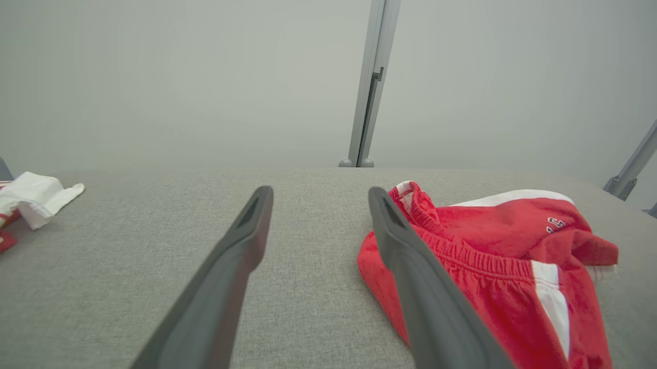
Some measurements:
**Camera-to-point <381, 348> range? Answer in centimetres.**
18.4

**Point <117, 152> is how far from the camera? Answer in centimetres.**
66.4

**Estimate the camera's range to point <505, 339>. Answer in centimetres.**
16.8

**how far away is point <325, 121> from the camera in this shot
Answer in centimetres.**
68.7

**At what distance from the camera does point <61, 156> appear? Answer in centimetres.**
65.2

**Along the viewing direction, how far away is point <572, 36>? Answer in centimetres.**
63.7

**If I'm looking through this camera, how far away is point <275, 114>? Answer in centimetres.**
66.2

